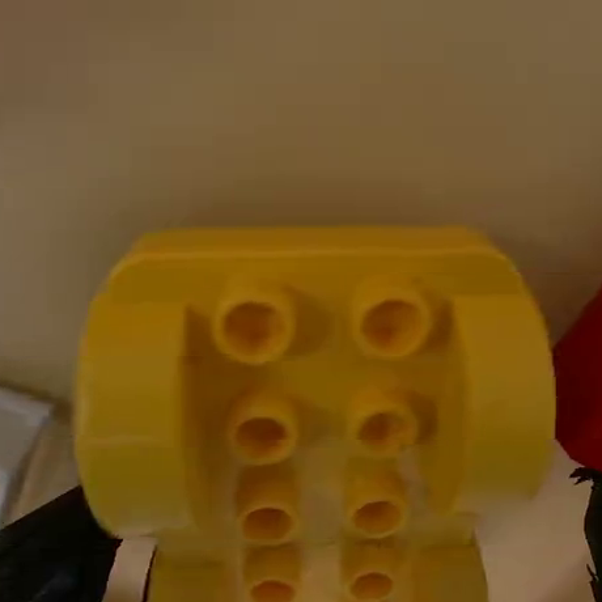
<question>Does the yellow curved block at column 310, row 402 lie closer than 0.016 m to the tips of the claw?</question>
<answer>nope</answer>
